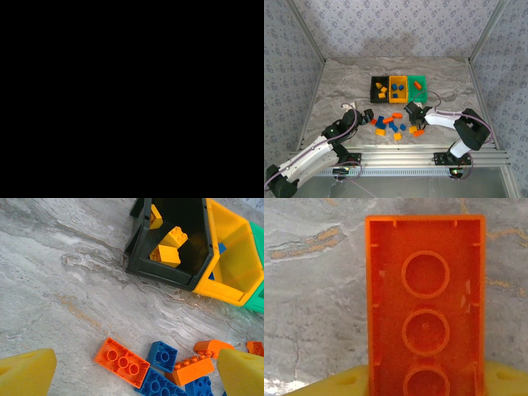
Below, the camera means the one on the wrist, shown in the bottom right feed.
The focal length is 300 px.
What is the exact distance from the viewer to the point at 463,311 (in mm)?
83

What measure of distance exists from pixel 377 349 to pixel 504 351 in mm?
41

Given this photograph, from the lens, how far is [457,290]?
0.269 feet

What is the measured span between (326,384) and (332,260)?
36 mm

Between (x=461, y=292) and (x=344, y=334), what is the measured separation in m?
0.040

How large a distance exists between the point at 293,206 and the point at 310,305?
31 mm

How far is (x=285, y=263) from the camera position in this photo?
0.095m

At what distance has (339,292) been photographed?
3.76 inches

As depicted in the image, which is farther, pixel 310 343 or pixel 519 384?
pixel 310 343

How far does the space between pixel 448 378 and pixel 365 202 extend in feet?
0.190

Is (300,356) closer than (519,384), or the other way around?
(519,384)

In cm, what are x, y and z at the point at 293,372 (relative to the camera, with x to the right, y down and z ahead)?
(-3.3, 2.4, 10.1)

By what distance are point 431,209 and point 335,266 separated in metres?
0.035

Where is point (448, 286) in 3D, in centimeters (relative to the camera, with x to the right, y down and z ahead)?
(1.5, -0.3, 8.2)

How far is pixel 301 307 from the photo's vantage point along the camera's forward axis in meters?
0.097

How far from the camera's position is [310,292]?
9.6 centimetres

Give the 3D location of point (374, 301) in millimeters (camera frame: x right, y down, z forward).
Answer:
(-6, 1, 82)

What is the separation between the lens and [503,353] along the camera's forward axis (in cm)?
9.5

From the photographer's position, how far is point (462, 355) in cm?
8.5

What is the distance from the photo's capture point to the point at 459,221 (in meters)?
0.078
